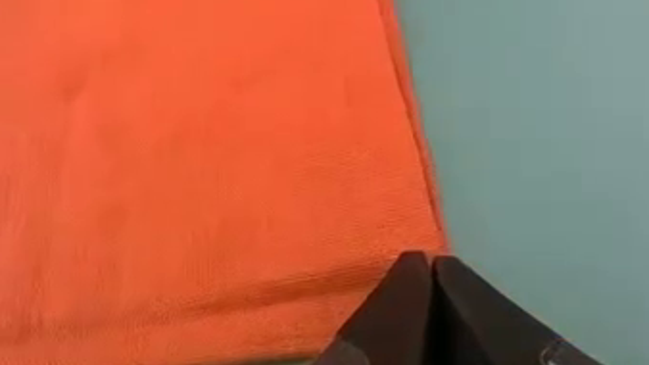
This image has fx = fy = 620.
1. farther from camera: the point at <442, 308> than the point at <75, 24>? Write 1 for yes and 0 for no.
0
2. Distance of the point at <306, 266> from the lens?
12.5cm
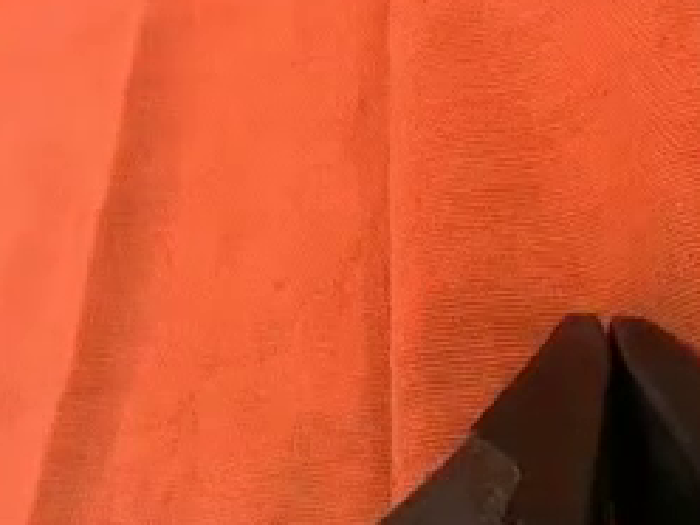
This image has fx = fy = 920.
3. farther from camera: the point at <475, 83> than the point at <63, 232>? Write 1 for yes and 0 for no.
0
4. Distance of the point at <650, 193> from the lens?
11.5cm
